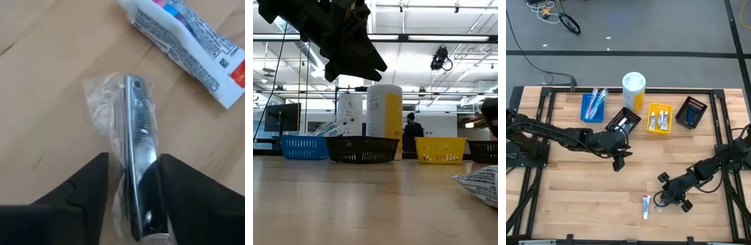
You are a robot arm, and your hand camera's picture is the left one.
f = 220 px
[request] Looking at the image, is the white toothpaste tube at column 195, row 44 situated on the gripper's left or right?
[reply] right
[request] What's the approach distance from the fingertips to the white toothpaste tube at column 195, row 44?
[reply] about 0.020 metres
